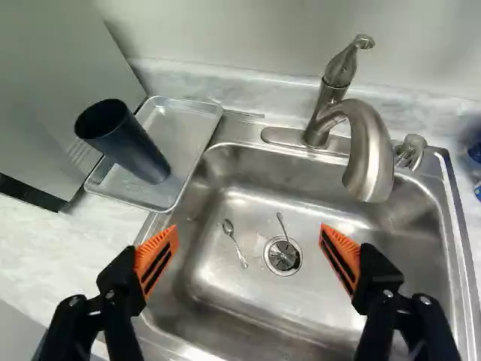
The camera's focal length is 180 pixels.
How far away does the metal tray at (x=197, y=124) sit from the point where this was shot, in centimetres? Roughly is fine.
49 cm
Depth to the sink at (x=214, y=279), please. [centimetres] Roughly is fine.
52 cm
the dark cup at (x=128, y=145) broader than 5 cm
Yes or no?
yes
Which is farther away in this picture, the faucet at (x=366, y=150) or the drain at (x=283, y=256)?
the drain
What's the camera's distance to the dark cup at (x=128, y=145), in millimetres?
301 mm
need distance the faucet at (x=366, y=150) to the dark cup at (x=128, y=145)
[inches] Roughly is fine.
14 in
